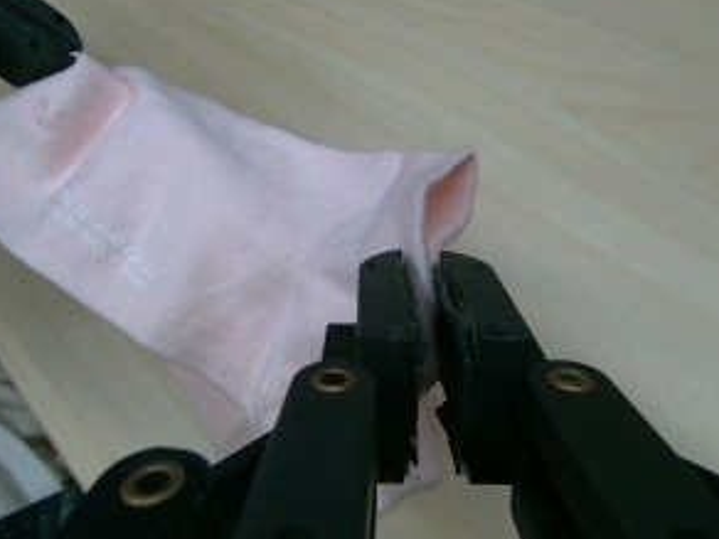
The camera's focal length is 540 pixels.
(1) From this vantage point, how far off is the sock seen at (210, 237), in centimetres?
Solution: About 12.9 cm from the camera.
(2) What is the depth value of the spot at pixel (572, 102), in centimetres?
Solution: 23.1 cm from the camera.
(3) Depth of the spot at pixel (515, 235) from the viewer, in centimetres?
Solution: It's about 20.8 cm away.
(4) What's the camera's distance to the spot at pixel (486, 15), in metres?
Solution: Roughly 0.265 m from the viewpoint.
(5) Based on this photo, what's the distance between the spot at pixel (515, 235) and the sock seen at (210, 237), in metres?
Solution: About 0.125 m apart.
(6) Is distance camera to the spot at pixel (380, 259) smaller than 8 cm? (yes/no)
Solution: no
